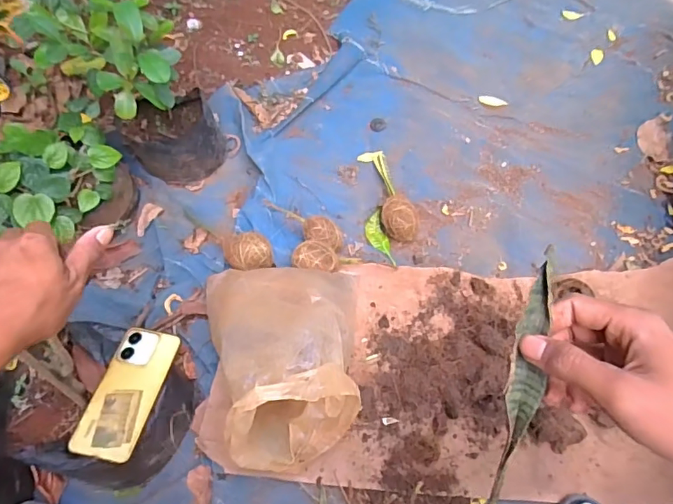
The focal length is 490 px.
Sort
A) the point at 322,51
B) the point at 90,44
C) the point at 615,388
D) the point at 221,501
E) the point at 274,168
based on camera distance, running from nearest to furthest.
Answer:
the point at 615,388
the point at 221,501
the point at 90,44
the point at 274,168
the point at 322,51

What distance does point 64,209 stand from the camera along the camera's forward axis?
0.76m

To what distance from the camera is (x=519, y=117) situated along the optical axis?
1.11m

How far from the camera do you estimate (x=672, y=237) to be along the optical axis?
3.054 feet

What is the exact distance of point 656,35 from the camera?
1193 mm

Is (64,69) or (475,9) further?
(475,9)

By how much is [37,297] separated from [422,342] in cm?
60.4

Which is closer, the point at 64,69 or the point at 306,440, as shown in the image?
the point at 306,440

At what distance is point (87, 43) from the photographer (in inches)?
31.39

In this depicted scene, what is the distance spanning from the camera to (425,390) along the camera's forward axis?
0.78 metres

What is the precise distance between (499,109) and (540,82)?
136mm

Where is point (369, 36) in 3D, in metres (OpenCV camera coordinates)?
(0.075, -0.494, 1.133)

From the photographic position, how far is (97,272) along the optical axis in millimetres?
860

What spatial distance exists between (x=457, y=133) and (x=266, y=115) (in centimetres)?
41.5

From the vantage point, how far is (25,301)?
323 millimetres

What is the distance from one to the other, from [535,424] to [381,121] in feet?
2.17

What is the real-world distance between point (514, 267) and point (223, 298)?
0.53m

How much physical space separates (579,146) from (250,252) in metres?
0.74

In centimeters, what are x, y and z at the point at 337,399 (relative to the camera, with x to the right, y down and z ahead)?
(0.1, 19.1, 64.0)

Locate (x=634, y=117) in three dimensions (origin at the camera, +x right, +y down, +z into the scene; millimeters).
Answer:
(656, -297, 1089)

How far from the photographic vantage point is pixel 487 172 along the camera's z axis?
3.401ft

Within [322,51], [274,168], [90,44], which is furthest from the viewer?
[322,51]

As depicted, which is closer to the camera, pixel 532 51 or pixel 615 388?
pixel 615 388
